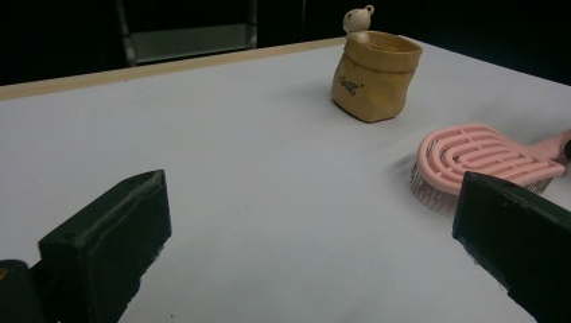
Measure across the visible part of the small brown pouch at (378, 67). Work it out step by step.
Physical size: about 7.5 cm
Opposite edges: (342, 55), (411, 78)
Size in pixels = sqrt((411 - 342)^2 + (78 - 55)^2) = 73 px
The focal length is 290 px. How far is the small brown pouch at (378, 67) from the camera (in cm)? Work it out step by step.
Depth = focal length * physical size / size in pixels = 290 * 7.5 / 73 = 29.8 cm
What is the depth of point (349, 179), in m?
0.243
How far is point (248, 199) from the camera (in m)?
0.214
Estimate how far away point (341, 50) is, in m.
0.520
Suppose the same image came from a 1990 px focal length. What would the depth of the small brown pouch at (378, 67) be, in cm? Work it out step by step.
Depth = focal length * physical size / size in pixels = 1990 * 7.5 / 73 = 204.5 cm
